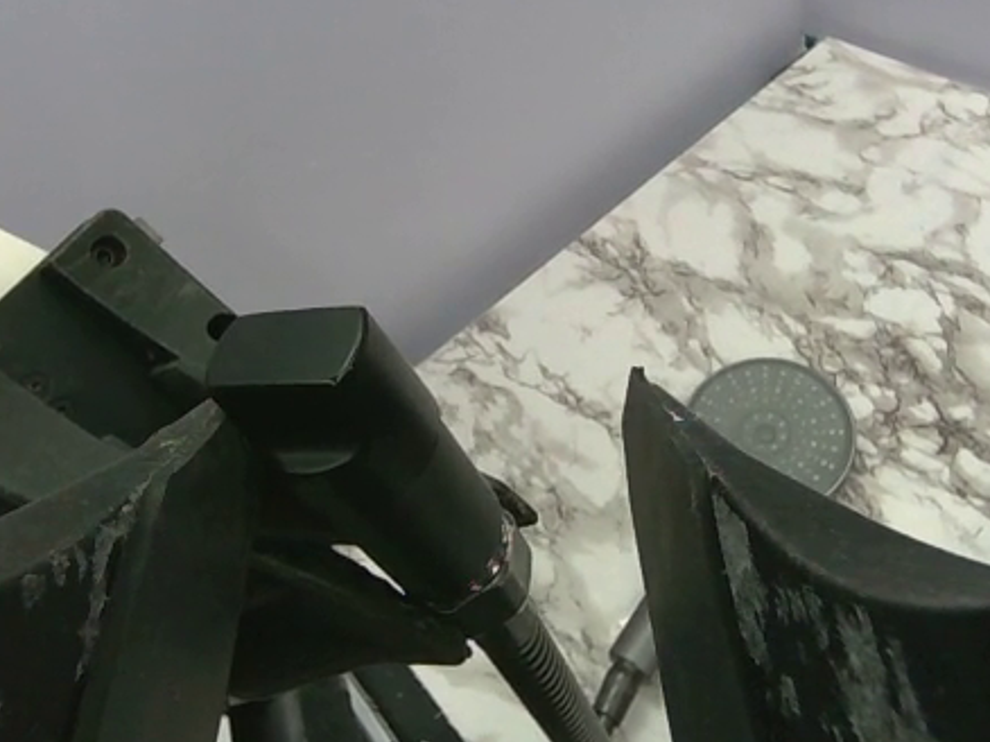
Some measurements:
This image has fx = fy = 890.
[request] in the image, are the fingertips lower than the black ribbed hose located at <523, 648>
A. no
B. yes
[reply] A
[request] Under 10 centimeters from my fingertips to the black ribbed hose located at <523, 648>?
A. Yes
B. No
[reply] A
